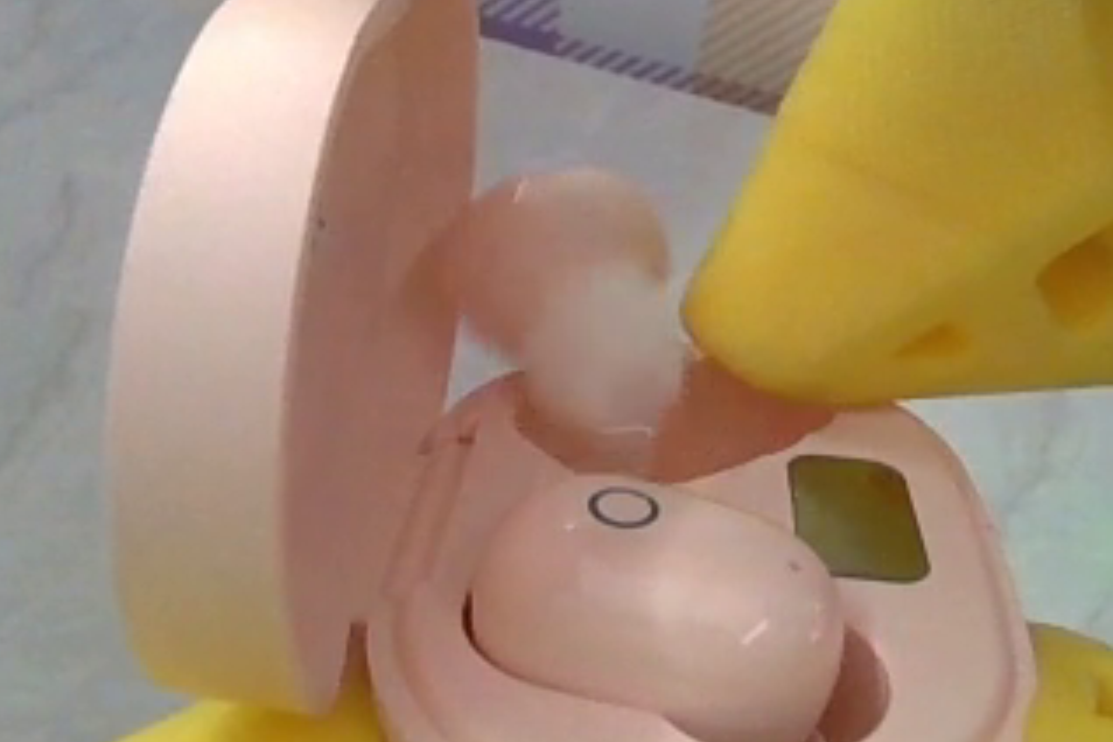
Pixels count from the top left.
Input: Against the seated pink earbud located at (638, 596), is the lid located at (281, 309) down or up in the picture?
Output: Up.
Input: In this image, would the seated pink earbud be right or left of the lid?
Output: Right.
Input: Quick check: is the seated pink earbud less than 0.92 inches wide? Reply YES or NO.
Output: YES.
